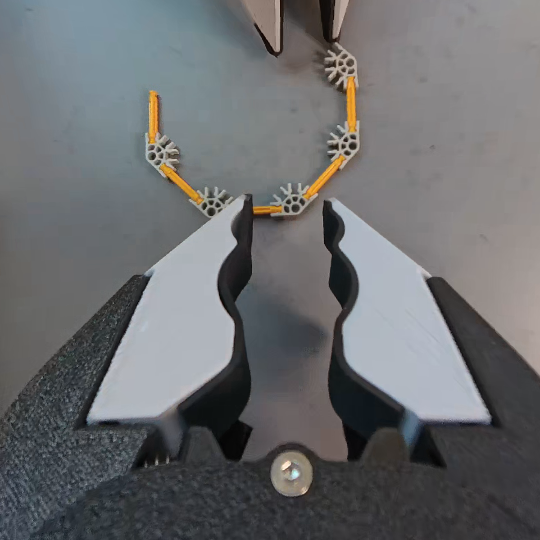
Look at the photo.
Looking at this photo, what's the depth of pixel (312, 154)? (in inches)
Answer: 6.4 inches.
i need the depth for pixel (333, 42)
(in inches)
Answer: 6.2 inches.
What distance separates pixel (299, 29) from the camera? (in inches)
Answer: 6.3 inches.
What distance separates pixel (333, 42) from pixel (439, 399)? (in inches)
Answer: 6.2 inches.
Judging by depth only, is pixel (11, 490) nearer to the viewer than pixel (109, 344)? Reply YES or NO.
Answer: YES.
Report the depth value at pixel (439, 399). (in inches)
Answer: 2.6 inches.
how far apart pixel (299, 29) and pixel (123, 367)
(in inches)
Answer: 6.4 inches.
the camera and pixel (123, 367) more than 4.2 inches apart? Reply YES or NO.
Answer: NO.
